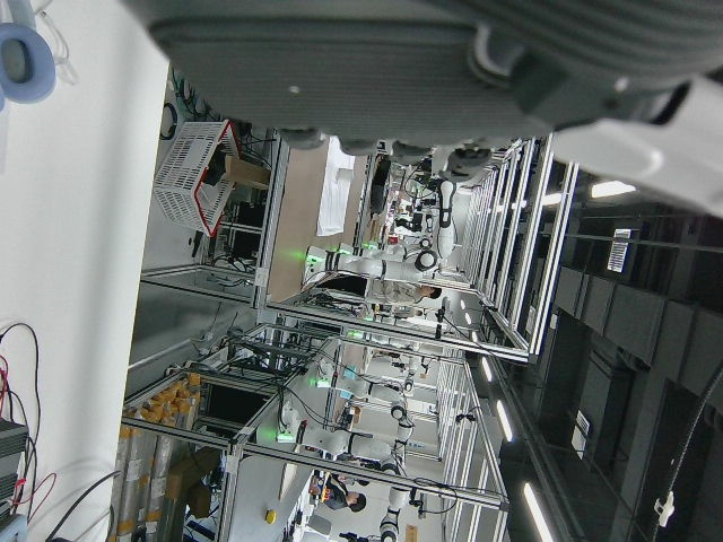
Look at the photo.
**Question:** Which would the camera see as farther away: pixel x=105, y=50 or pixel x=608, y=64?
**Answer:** pixel x=105, y=50

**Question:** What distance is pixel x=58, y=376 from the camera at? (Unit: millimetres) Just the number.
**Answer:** 949

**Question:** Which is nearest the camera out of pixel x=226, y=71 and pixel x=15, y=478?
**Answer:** pixel x=226, y=71

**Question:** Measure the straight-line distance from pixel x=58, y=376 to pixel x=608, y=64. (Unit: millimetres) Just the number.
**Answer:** 1077

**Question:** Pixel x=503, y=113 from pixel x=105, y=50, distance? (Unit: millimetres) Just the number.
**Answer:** 1006

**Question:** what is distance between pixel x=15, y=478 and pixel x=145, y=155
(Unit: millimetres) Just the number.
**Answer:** 611

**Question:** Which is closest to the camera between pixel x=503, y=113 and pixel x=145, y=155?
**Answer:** pixel x=503, y=113

